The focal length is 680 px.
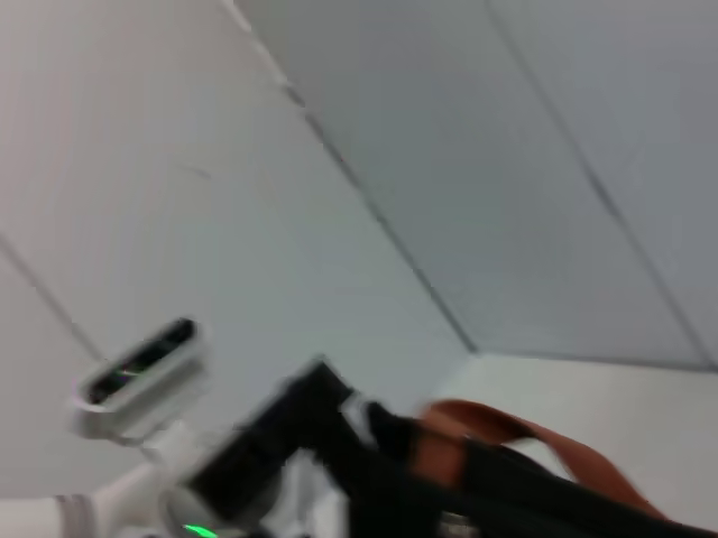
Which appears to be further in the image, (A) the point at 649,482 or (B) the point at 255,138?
(B) the point at 255,138

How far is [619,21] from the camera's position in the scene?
55.5 centimetres

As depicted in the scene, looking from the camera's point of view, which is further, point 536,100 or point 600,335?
point 600,335

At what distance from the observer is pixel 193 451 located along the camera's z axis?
465 millimetres

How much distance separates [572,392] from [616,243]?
0.679 feet

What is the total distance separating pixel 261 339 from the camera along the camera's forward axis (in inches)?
37.60

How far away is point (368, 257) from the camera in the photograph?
40.35 inches

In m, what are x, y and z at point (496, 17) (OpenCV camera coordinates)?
(0.125, -0.244, 0.658)

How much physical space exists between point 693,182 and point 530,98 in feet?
0.590

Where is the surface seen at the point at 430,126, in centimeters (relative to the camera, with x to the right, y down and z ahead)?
(7.7, -17.5, 82.4)

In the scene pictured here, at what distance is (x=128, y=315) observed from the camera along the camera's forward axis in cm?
88.6

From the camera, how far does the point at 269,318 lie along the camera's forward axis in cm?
96.1

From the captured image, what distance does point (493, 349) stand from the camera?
1.029 m

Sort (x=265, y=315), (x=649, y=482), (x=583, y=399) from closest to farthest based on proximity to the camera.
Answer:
(x=649, y=482) → (x=583, y=399) → (x=265, y=315)

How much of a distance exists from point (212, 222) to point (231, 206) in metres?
0.035

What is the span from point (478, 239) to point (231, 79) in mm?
409

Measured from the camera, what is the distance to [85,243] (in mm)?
868

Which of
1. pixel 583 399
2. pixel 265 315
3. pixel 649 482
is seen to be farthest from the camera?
pixel 265 315

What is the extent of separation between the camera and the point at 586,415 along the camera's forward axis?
76.6cm

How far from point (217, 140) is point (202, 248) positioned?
151 millimetres

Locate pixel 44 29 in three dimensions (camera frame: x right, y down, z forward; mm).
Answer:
(-404, -302, 859)

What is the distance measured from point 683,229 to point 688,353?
0.527ft

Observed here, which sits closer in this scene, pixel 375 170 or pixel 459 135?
pixel 459 135
